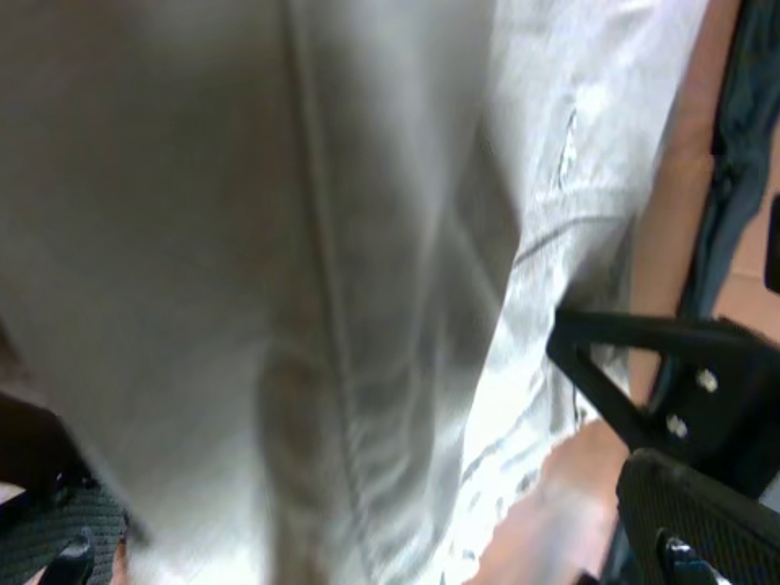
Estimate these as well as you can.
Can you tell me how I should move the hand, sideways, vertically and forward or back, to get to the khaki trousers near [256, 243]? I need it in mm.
left 22, up 35, forward 26

